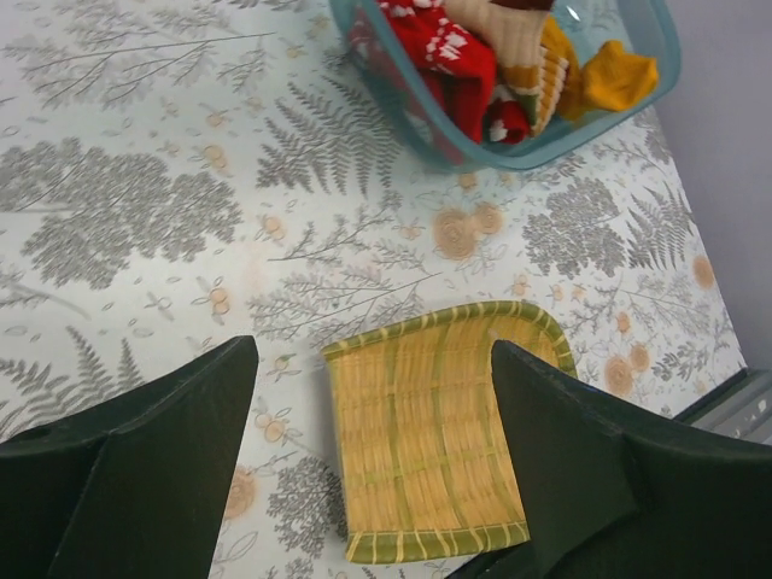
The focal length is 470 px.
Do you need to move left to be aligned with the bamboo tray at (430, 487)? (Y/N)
N
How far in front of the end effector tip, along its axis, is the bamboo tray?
21 millimeters
